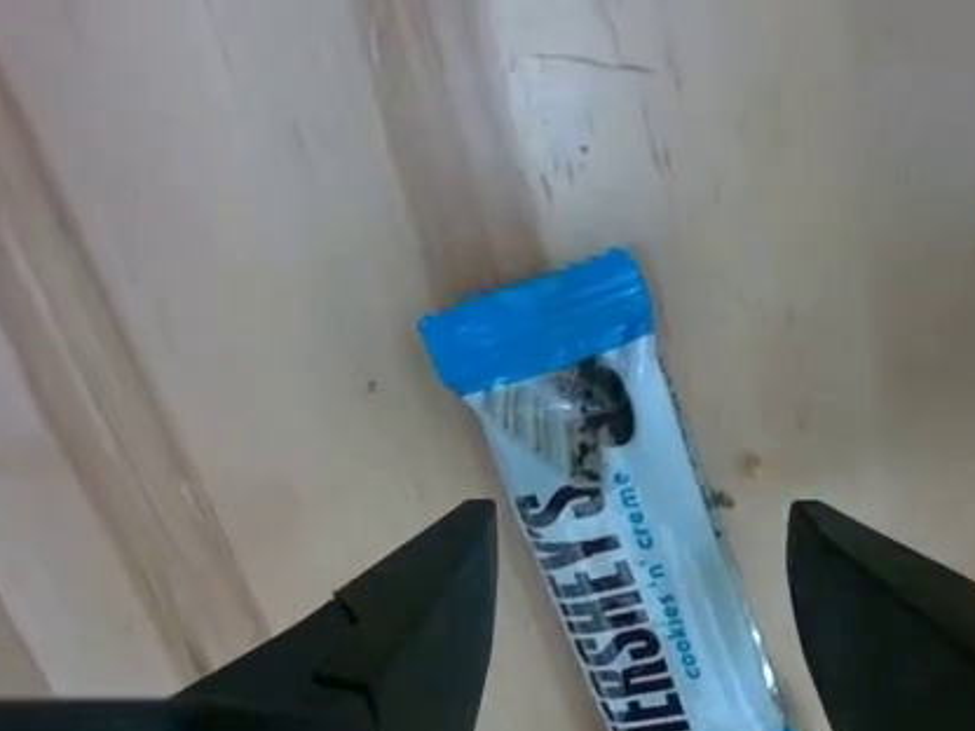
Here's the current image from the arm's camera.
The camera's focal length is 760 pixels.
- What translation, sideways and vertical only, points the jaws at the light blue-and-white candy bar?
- left: 0.005 m / down: 0.008 m
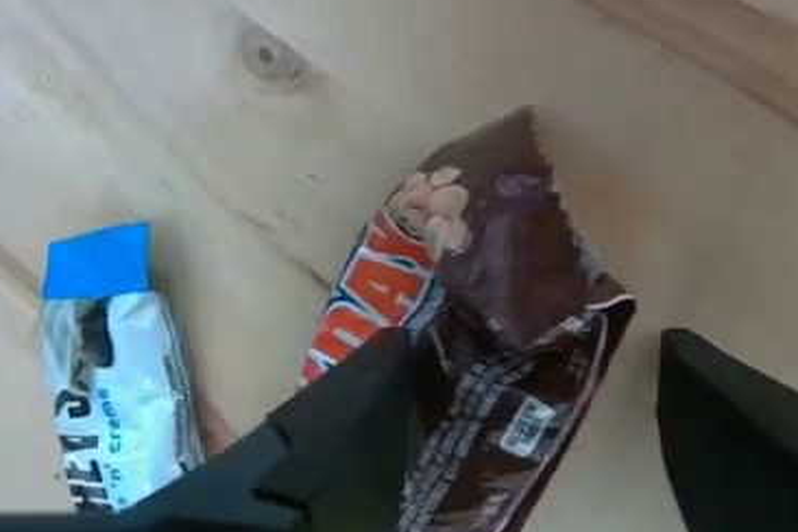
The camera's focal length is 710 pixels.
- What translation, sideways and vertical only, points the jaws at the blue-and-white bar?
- left: 0.078 m / down: 0.011 m
